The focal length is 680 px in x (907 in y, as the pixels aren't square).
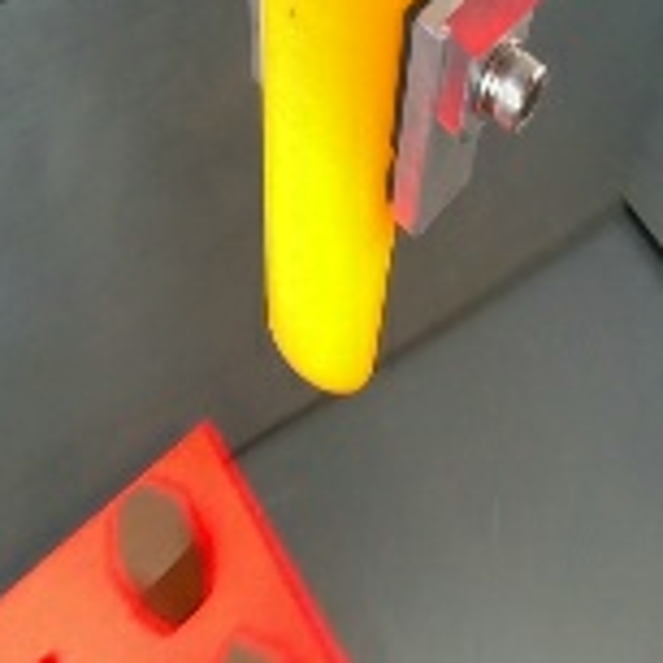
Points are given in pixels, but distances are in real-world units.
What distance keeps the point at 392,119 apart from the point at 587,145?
13.75 inches

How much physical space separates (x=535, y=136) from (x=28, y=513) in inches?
13.08

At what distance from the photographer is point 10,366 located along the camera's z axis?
330 mm

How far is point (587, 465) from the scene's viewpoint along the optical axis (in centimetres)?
39.3

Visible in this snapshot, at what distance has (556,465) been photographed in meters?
0.393

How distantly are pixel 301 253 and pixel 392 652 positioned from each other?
23.9 centimetres

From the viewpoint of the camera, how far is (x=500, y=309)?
433 millimetres

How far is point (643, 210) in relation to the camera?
0.456m

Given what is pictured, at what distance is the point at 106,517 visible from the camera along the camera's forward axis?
0.324m

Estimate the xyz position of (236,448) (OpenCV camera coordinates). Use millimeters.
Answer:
(-53, 48, 383)

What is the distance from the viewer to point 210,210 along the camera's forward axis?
35.3 centimetres

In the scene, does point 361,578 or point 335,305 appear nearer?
point 335,305

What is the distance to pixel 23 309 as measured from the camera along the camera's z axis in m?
0.328

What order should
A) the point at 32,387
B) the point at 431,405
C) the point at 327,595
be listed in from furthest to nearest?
the point at 431,405 → the point at 327,595 → the point at 32,387

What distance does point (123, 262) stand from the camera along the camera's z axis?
34.1cm

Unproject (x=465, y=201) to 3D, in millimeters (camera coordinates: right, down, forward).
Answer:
(81, -59, 408)

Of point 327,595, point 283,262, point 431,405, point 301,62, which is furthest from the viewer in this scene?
point 431,405

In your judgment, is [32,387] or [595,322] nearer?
[32,387]

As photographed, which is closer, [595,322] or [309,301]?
[309,301]

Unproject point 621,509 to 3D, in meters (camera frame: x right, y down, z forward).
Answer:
(0.160, 0.073, 0.384)

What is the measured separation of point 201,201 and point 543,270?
0.228 meters

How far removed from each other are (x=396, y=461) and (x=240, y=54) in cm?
18.9

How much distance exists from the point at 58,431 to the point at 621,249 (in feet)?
1.177
